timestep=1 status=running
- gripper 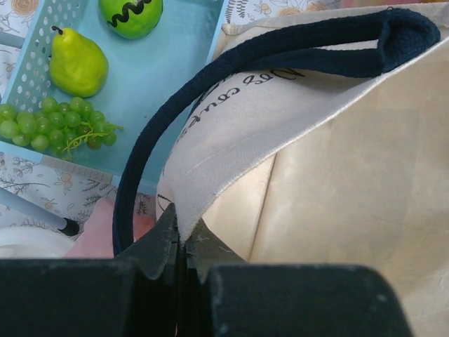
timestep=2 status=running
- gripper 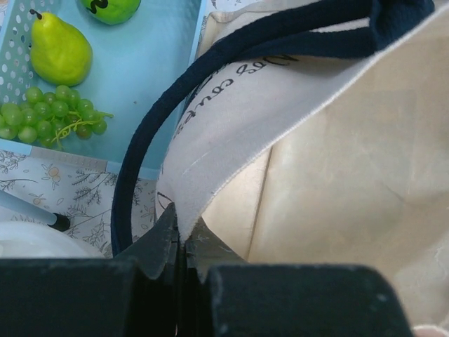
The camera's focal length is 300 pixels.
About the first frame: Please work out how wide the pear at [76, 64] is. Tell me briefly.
Around 0.07 meters, I'd say.
